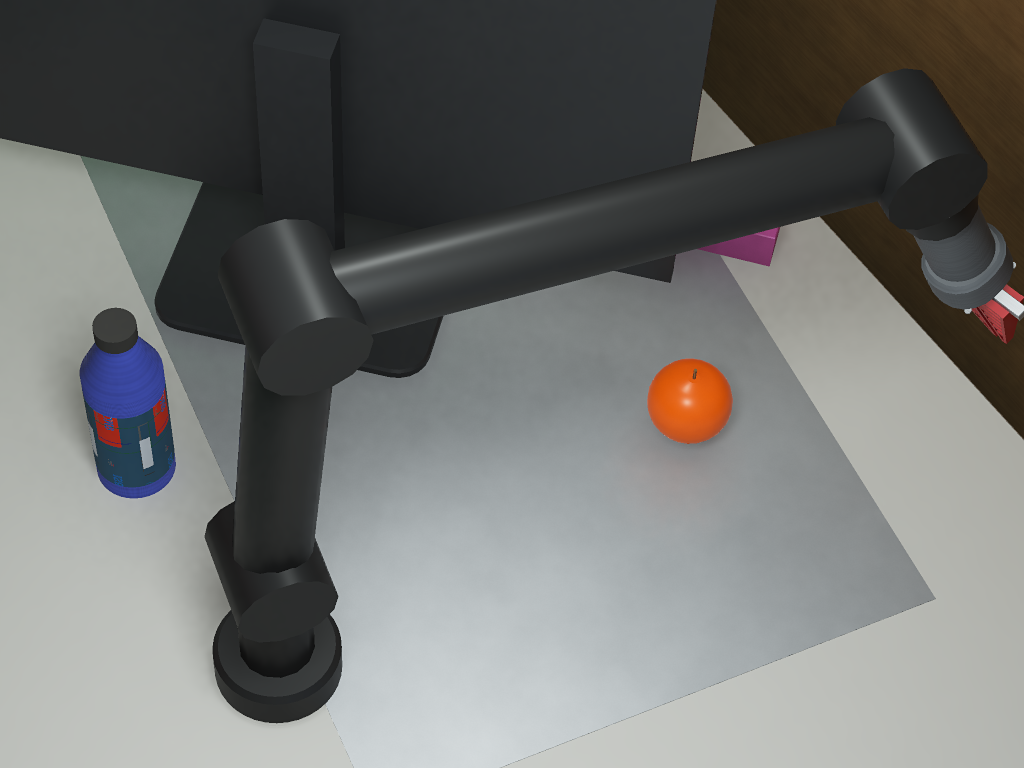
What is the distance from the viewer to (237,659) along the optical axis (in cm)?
160.4

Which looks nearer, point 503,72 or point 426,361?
point 503,72

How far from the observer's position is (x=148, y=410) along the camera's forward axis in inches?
64.55

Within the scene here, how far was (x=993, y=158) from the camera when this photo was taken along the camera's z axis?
2.06m

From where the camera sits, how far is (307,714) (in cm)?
161.4

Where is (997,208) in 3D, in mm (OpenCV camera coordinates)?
(433, -156, 2083)

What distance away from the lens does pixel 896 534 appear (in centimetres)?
172.9

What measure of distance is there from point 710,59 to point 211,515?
0.93 m

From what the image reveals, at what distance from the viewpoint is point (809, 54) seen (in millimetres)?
2244

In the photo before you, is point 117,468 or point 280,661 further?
point 117,468

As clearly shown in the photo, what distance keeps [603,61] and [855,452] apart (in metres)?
0.39

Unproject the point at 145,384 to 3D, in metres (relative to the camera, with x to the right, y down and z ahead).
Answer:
(-0.254, 0.000, 1.622)

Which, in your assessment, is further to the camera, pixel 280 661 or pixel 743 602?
pixel 743 602

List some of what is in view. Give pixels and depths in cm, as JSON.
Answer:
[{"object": "monitor", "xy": [354, 115], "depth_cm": 168.1}]

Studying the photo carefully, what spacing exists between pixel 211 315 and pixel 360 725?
36.7cm

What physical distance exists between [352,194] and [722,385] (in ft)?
1.02

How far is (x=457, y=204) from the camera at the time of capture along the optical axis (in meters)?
1.73

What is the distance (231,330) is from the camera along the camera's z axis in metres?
1.80
